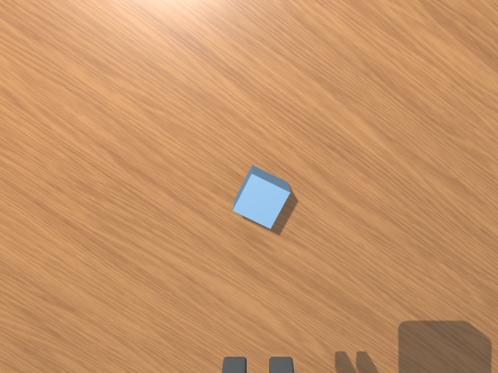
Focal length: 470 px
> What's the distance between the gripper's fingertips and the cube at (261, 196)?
18.3 cm.
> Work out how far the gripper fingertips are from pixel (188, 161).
My estimate: 21.6 cm.
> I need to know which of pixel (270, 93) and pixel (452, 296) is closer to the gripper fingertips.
The nearer one: pixel (270, 93).
